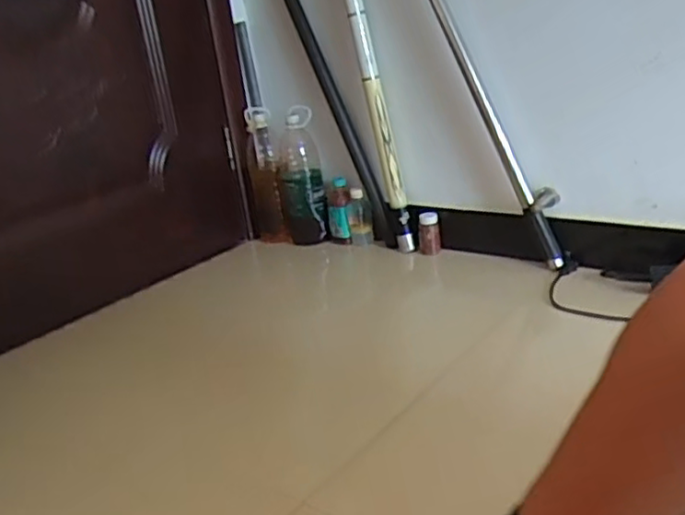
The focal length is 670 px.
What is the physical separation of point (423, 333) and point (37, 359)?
2.551ft

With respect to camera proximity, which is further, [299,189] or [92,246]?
[299,189]

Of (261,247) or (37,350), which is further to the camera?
(261,247)

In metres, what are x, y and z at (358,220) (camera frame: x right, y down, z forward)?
(0.038, -0.086, 1.564)

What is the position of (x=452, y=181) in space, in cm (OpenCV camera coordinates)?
(22.7, -15.6, 138.8)

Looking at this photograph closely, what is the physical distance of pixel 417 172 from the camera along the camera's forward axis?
1.413 metres

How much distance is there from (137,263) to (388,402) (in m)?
0.639

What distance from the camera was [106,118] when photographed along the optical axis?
4.553ft

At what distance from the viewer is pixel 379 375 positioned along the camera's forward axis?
145.6 centimetres

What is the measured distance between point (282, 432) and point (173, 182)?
0.617 m

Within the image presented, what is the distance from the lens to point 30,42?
123.8cm

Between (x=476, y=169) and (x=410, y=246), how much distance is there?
0.791 ft

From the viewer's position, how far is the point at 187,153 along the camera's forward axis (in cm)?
156.9

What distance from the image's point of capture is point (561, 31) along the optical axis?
0.774m

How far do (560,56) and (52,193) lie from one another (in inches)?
39.00

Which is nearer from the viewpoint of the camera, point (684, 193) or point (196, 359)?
point (684, 193)

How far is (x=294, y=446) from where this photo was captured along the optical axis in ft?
4.571

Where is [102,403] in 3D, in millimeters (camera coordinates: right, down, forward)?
(-470, 285, 1322)

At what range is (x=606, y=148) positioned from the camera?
1106 mm

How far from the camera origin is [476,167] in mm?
1341

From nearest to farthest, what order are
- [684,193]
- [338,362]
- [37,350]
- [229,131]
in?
1. [684,193]
2. [37,350]
3. [338,362]
4. [229,131]

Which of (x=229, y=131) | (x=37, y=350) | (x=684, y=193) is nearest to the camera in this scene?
(x=684, y=193)

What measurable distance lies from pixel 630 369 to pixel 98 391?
45.34 inches
